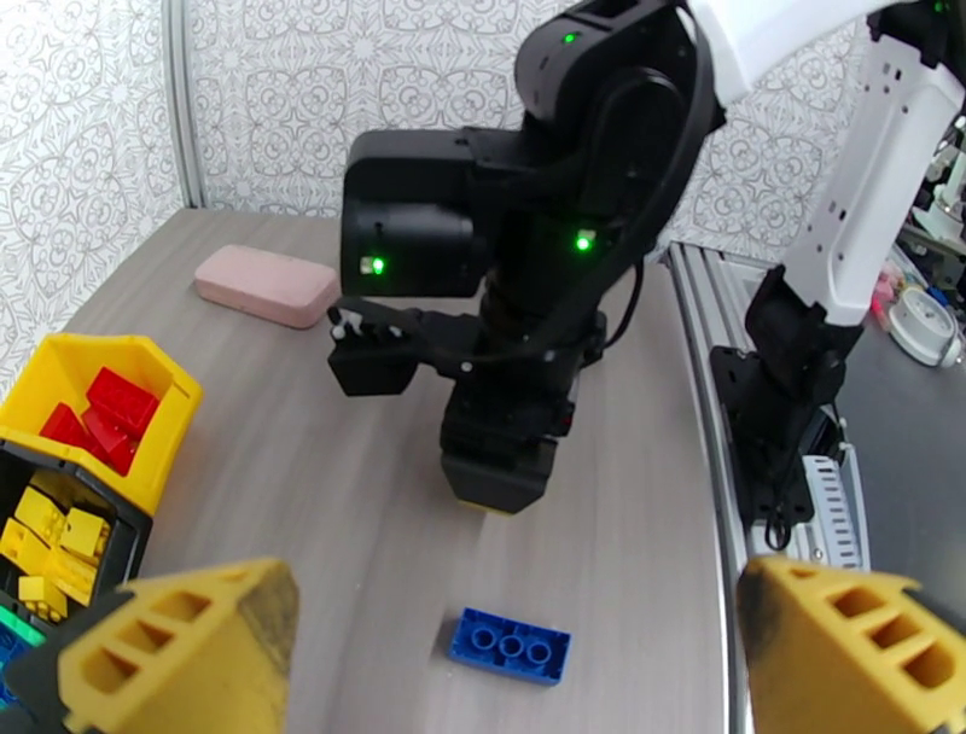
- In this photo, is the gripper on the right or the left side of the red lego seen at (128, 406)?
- right
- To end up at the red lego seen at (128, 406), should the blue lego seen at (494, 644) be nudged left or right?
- left
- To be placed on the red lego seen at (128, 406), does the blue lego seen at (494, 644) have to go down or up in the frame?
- up
